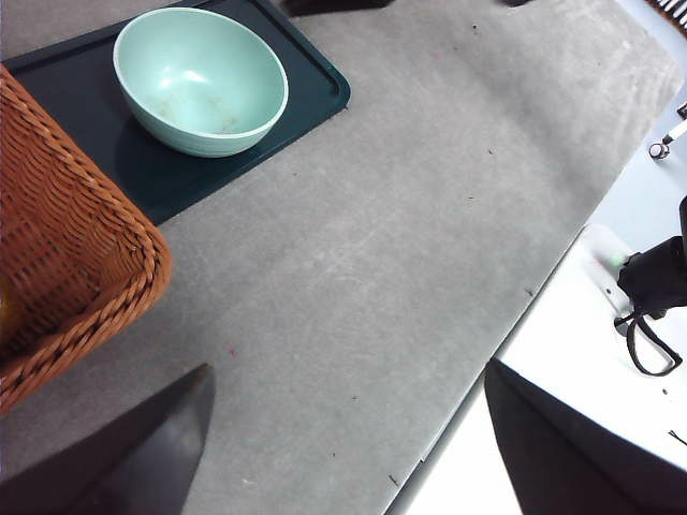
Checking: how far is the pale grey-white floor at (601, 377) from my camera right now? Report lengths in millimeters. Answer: 447 millimeters.
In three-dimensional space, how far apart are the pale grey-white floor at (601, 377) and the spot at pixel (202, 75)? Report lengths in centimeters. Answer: 44.1 centimeters.
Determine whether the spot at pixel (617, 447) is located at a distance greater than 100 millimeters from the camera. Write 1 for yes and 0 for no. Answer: 0
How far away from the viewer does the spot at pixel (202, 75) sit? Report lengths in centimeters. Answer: 40.9 centimeters.
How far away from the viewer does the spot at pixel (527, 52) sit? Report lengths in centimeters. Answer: 64.1 centimeters.
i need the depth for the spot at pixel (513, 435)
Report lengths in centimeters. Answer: 10.4 centimeters.
